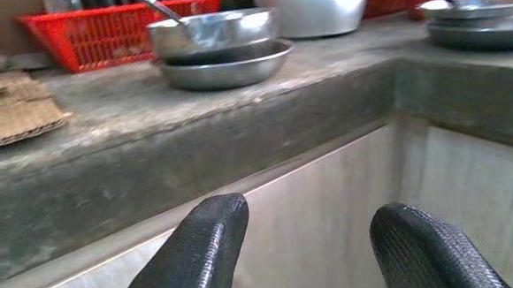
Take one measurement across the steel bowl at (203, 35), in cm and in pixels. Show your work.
True span ≈ 13.3 cm
Edge pixels: (152, 44), (277, 23)
Span in the image = √((277 − 152)² + (44 − 23)²) = 127 px
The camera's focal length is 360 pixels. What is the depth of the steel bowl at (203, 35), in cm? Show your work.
Distance = focal length × true span ÷ span in the image = 360 × 13.3 ÷ 127 = 37.7 cm
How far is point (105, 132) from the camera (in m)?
0.286
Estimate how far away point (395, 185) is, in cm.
54.5
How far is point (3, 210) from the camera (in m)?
0.237
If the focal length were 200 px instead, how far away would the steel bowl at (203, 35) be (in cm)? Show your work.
Distance = focal length × true span ÷ span in the image = 200 × 13.3 ÷ 127 = 20.9 cm
